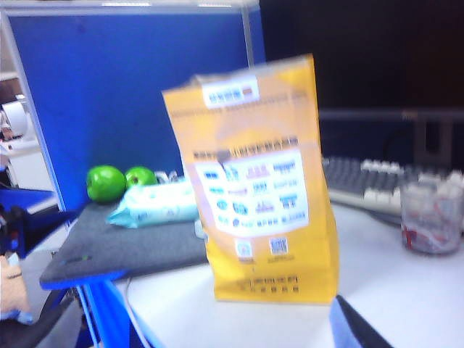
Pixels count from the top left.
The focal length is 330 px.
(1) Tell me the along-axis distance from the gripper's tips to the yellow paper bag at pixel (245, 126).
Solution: The yellow paper bag at pixel (245, 126) is 23.7 cm ahead.
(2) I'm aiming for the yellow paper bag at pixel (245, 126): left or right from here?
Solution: Right, that's it.
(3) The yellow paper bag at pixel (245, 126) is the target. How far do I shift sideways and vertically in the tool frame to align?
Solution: The in-plane displacement from the gripper axis to the yellow paper bag at pixel (245, 126) amounts to 1.3 cm to the right and 4.8 cm down.
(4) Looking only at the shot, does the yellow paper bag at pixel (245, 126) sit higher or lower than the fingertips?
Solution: In the shot, the yellow paper bag at pixel (245, 126) appears higher than the fingertips.
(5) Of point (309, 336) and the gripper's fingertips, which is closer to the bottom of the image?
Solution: Point (309, 336) is closer to the bottom edge than the gripper's fingertips.
